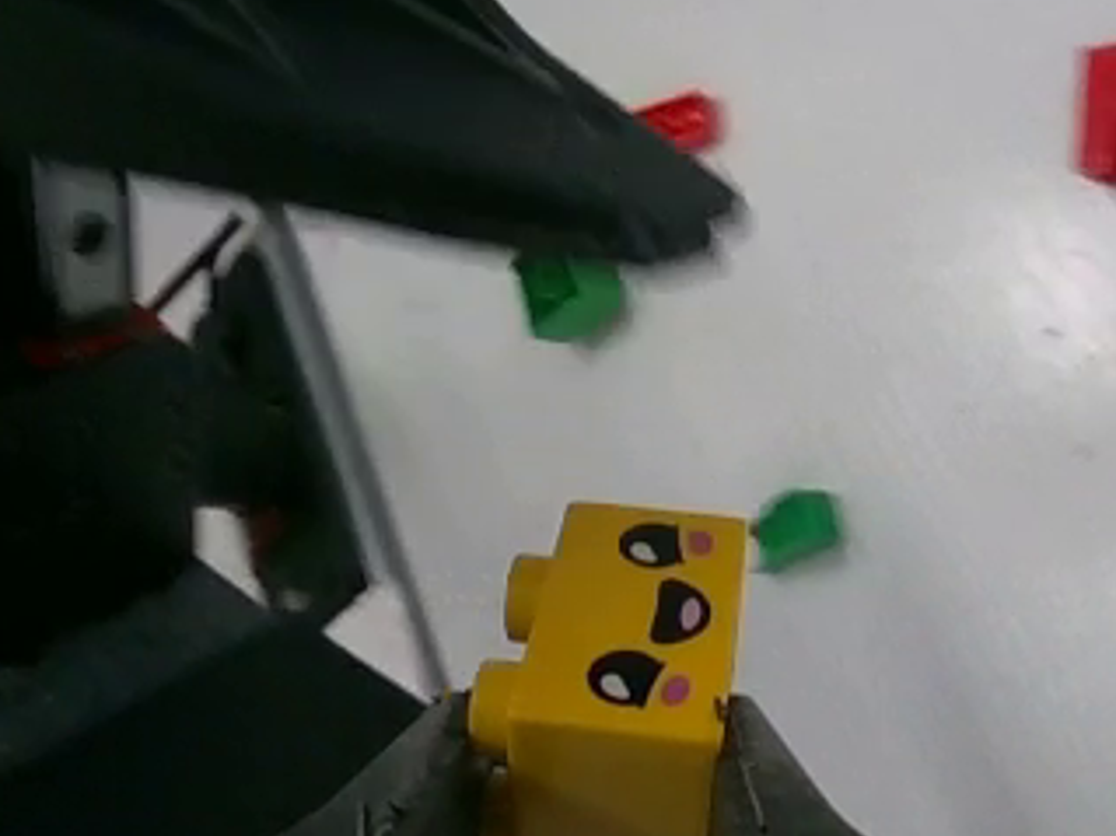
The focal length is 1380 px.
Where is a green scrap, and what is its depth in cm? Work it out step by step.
Position in the image: (575, 299)
Edge pixels: (523, 299), (624, 299)
Span in pixels = 624 - 523 = 101 px
Actual span ≈ 3.7 cm
Distance from the camera = focal length * actual span / span in pixels = 1380 * 3.7 / 101 = 50.6 cm
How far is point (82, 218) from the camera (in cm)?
16.9
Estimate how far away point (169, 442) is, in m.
0.189
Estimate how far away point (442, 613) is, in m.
0.568
